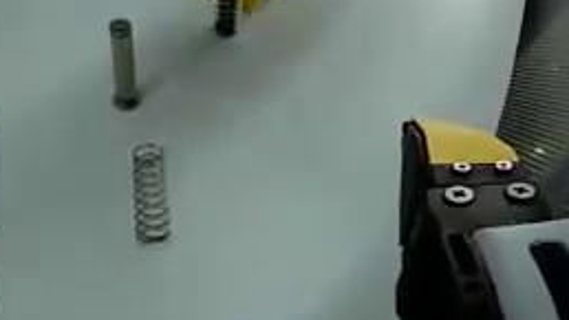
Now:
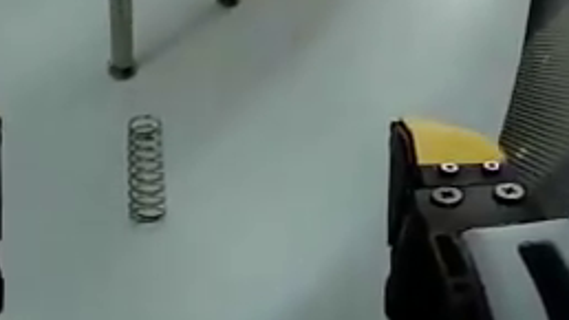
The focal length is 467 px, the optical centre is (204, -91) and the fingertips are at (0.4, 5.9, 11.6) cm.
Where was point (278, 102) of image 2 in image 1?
[277, 125]
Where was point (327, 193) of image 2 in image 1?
[328, 209]
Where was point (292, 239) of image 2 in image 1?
[294, 255]
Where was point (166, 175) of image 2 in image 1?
[170, 198]
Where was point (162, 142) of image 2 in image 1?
[164, 168]
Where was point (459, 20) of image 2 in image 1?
[457, 28]
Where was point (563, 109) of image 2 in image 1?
[556, 114]
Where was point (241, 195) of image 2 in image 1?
[242, 215]
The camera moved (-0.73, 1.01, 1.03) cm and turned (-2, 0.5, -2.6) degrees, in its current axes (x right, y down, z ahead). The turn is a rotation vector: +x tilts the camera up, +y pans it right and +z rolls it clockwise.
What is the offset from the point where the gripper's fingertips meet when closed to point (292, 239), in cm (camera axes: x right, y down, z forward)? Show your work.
Same point in image 1: (294, 255)
Lens distortion: too large to triangulate
Estimated depth ≈ 15.9 cm
Right of the camera ≈ 3.7 cm
Down from the camera ≈ 13.9 cm
Offset = (right, down, depth) − fingertips = (3.7, 13.9, 15.9) − (0.4, 5.9, 11.6) = (3.3, 8.0, 4.3) cm
If I closed now, would that point be between the fingertips? no
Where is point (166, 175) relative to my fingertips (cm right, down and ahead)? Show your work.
Same point in image 1: (170, 198)
Lens distortion: too large to triangulate
Estimated depth ≈ 18.9 cm
Right of the camera ≈ -1.7 cm
Down from the camera ≈ 12.2 cm
Offset = (right, down, depth) − fingertips = (-1.7, 12.2, 18.9) − (0.4, 5.9, 11.6) = (-2.1, 6.3, 7.3) cm
If I closed now, would that point be between the fingertips? no
